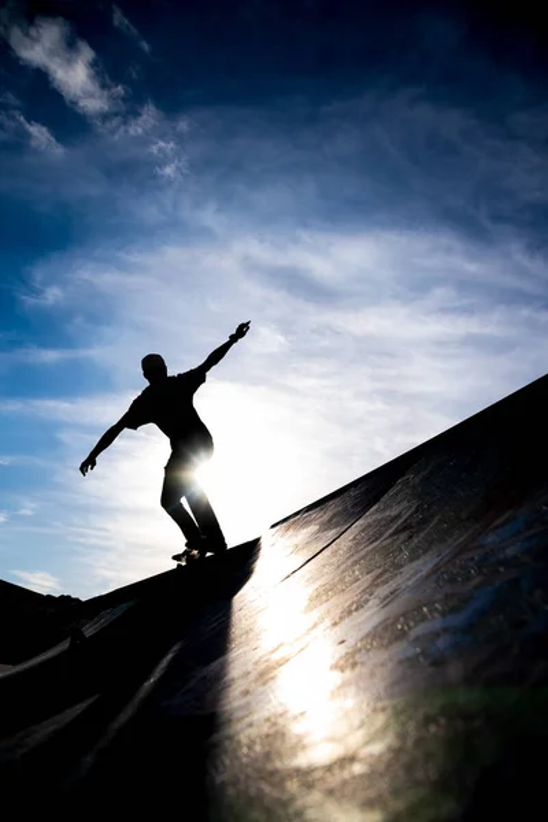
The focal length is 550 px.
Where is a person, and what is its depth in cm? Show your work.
Location: (184, 443)
Opposite edges: (159, 355), (189, 552)
Size in pixels = √((189 − 159)² + (552 − 355)²) = 199 px
True size ≈ 172.2 cm
Depth = focal length × true size / size in pixels = 550 × 172.2 / 199 = 475.9 cm
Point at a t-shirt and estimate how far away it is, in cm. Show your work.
Location: (171, 410)
Opposite edges: (137, 397), (210, 434)
Size in pixels = √((210 − 137)² + (434 − 397)²) = 82 px
True size ≈ 70.6 cm
Depth = focal length × true size / size in pixels = 550 × 70.6 / 82 = 473.5 cm
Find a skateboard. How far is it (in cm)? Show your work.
Location: (196, 554)
Opposite edges: (173, 559), (226, 548)
Size in pixels = √((226 − 173)² + (559 − 548)²) = 54 px
True size ≈ 43.1 cm
Depth = focal length × true size / size in pixels = 550 × 43.1 / 54 = 439.0 cm
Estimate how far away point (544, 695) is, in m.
1.426
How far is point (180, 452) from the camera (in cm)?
475.1
